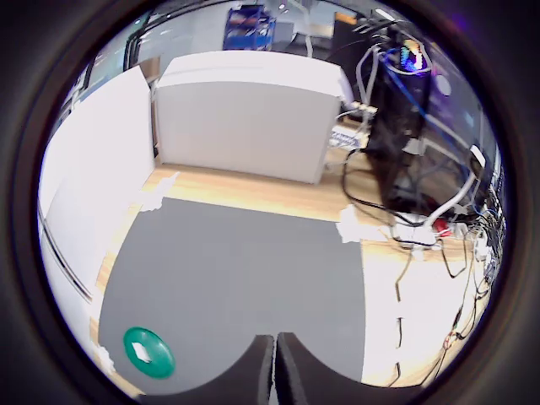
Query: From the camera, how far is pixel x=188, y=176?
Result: 45.2 centimetres
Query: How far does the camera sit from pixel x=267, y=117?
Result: 37.6 centimetres
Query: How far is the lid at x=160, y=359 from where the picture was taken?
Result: 19.1 centimetres
